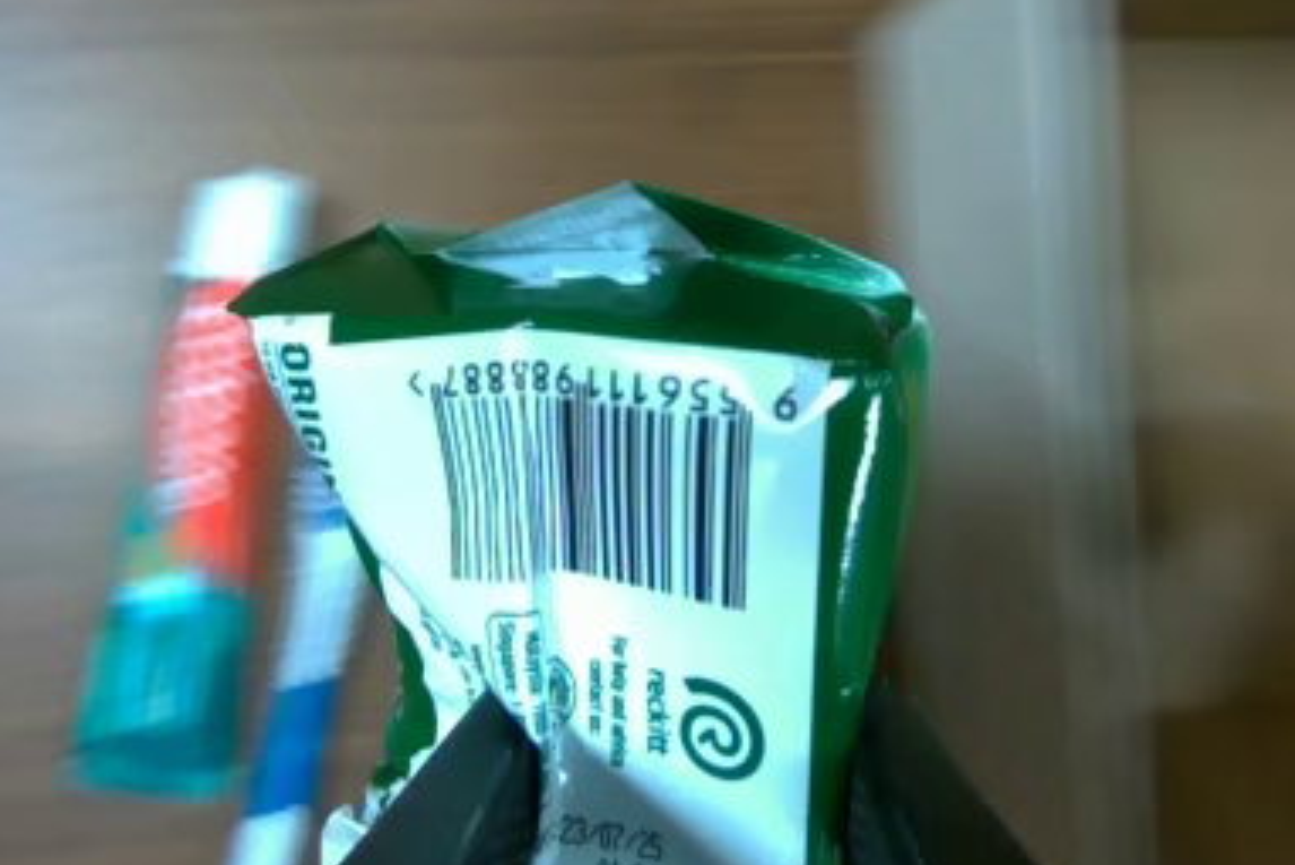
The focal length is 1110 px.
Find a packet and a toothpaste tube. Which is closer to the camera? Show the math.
Packet: at (601, 391), depth: about 7.3 cm
Toothpaste tube: at (171, 656), depth: about 24.9 cm
Depths: 7.3 < 24.9
Answer: packet
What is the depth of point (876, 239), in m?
0.28
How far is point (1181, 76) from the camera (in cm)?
29.6
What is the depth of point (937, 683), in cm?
26.2
